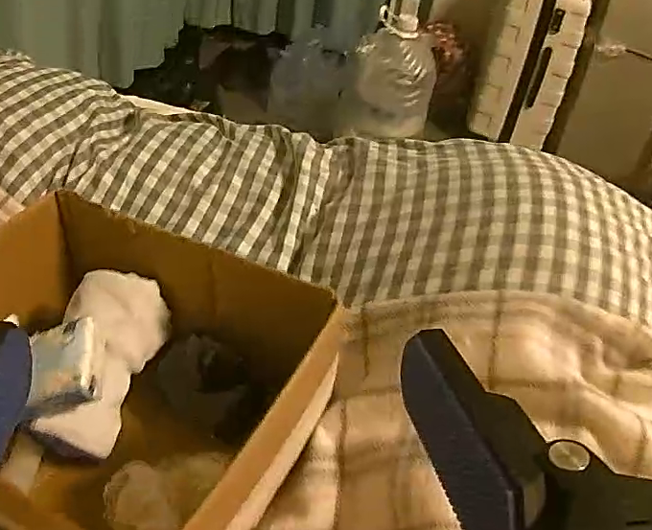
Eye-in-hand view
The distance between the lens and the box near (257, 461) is 26.7 centimeters.
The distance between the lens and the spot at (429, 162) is 51.2 centimeters.
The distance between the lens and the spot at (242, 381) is 35.6 centimeters.
